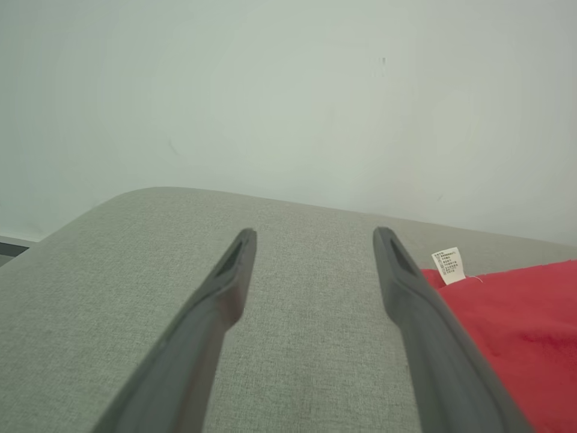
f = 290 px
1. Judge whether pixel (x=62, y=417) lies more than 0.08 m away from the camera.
Yes
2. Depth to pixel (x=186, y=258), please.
31.8 cm
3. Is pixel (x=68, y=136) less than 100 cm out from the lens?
Yes
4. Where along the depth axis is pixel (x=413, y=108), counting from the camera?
55.5 cm
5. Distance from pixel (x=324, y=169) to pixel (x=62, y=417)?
54.5 cm
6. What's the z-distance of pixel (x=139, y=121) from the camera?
62.2 cm
